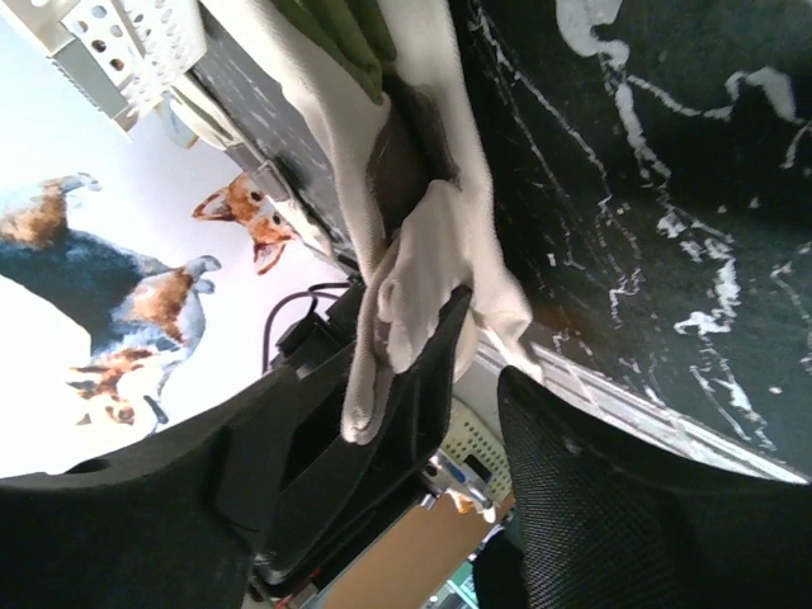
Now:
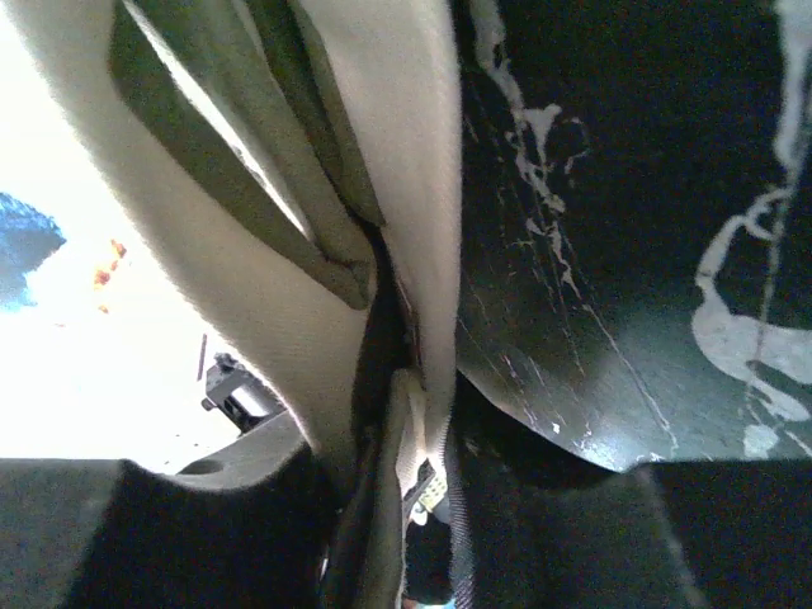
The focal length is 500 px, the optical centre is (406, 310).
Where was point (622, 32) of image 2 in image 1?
out of view
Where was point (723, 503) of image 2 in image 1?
on the gripper
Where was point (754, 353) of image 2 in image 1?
[589, 20]
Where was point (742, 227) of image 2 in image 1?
out of view
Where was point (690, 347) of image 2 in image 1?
[568, 51]
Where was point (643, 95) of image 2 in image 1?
out of view
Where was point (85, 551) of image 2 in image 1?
on the gripper
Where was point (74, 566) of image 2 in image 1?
on the gripper
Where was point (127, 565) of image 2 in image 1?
on the gripper
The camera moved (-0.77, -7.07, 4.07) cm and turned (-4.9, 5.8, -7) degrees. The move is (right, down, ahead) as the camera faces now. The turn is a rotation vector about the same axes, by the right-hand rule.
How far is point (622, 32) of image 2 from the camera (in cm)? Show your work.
In image 1: out of view, so can't triangulate
Depth by eye ~ 4.7 cm
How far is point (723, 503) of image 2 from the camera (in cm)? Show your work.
In image 1: it moves with the camera, so can't triangulate
Depth by eye ~ 3.1 cm
